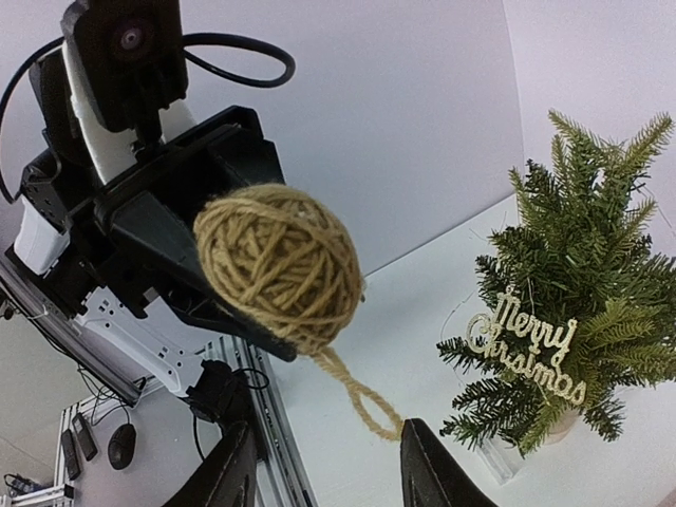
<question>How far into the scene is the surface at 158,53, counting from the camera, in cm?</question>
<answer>9.5 centimetres</answer>
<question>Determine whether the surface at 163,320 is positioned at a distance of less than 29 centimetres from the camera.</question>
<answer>no</answer>
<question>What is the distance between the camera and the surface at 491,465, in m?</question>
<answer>0.397 metres</answer>
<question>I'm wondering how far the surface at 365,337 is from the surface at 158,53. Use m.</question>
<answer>0.607 metres</answer>
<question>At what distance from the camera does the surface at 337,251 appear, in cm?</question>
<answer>9.7 centimetres</answer>
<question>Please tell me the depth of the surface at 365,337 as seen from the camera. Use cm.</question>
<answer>65.0 centimetres</answer>
